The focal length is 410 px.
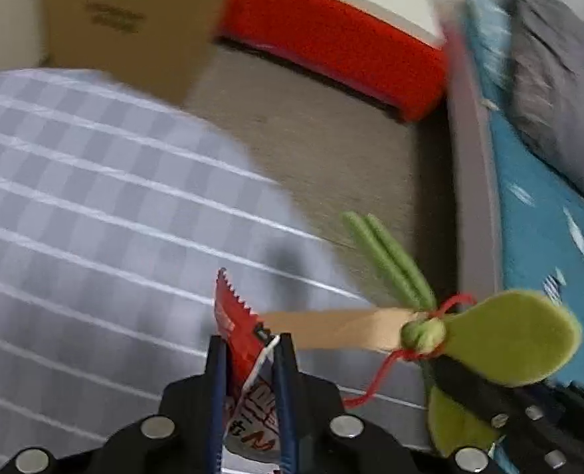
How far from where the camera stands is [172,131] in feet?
0.95

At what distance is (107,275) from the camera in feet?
0.76

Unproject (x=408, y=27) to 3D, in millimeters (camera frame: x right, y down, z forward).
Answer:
(386, -665, 1148)

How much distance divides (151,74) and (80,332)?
96.1 centimetres

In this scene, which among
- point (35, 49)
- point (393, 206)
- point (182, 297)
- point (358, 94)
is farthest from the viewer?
point (358, 94)

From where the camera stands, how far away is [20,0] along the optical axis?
2.299 ft

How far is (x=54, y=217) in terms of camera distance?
232mm

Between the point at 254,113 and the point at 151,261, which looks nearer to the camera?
the point at 151,261

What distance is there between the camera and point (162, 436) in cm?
7.4

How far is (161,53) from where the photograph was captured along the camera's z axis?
93.2cm

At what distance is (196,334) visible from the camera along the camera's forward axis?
239 millimetres

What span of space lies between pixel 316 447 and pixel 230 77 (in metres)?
1.35

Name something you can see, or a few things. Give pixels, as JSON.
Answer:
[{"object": "red wrapper", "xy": [236, 326]}]

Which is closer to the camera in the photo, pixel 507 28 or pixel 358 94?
pixel 507 28

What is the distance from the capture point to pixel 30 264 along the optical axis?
8.46 inches

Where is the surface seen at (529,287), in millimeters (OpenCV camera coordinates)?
(534, 108, 799)

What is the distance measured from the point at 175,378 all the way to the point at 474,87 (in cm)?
122.5

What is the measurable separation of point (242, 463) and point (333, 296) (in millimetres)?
129
